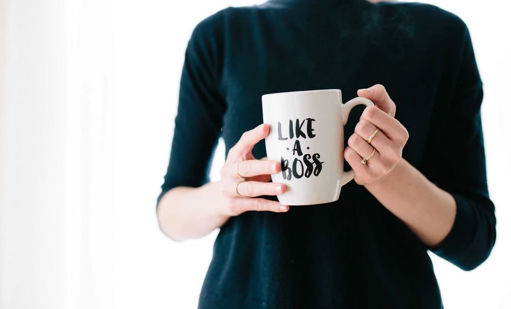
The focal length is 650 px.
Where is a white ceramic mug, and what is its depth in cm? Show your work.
Position in the image: (308, 143)
Edges: (306, 91), (311, 204)
Apparent span = sqrt((311 - 306)^2 + (204 - 91)^2) = 113 px
Actual span: about 11.5 cm
Distance = focal length * actual span / apparent span = 650 * 11.5 / 113 = 66.2 cm
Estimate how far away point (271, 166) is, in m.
0.664
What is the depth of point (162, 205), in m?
0.881
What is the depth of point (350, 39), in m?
0.819
